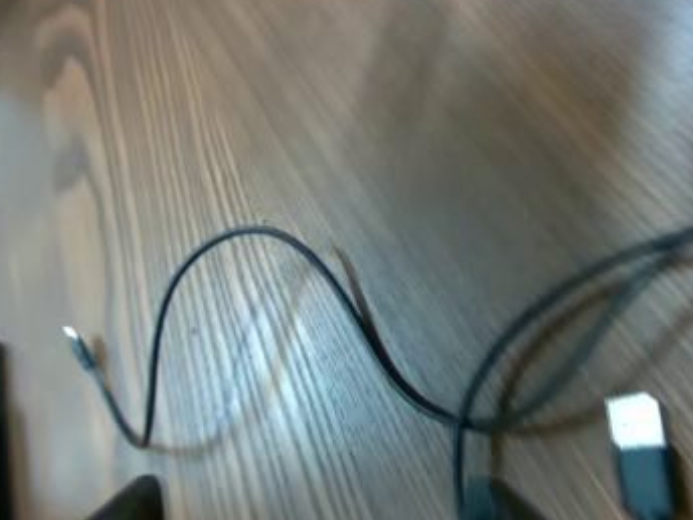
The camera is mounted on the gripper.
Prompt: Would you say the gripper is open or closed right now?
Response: The gripper looks open, with its two dark fingertips apart at the bottom edge.

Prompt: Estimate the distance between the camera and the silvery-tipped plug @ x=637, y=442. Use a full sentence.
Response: The distance from the camera to the silvery-tipped plug @ x=637, y=442 is 174 mm.

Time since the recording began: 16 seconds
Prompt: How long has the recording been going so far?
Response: It has been going for 16 seconds.

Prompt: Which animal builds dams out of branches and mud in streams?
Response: The beaver

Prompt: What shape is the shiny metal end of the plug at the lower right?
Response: Flat and roughly rectangular

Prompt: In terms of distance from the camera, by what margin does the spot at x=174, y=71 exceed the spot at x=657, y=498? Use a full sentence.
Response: In this image, the spot at x=174, y=71 is behind the spot at x=657, y=498 by roughly 227 mm.

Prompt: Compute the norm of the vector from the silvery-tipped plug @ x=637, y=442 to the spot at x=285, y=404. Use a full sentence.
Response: The distance separating the silvery-tipped plug @ x=637, y=442 and the spot at x=285, y=404 is roughly 135 mm.

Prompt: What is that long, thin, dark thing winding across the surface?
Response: A charging or data cable

